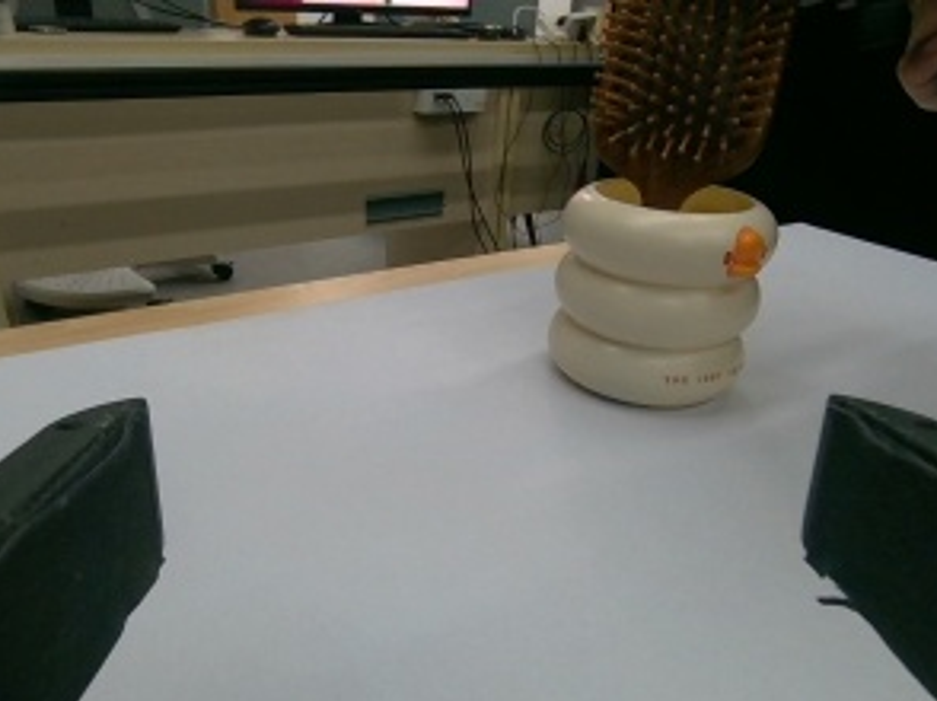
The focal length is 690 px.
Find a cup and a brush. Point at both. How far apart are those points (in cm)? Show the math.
Cup: pixel (661, 301), depth ≈ 32.3 cm
Brush: pixel (686, 87), depth ≈ 31.9 cm
Gap across the image ≈ 9.9 cm
Depth gap = 32.3 − 31.9 = 0.4 cm
Distance = √(gap across the image² + depth gap²) = √(9.9² + 0.4²) = 9.9 cm
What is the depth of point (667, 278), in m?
0.32
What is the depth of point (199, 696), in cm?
19.9
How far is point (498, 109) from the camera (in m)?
1.63
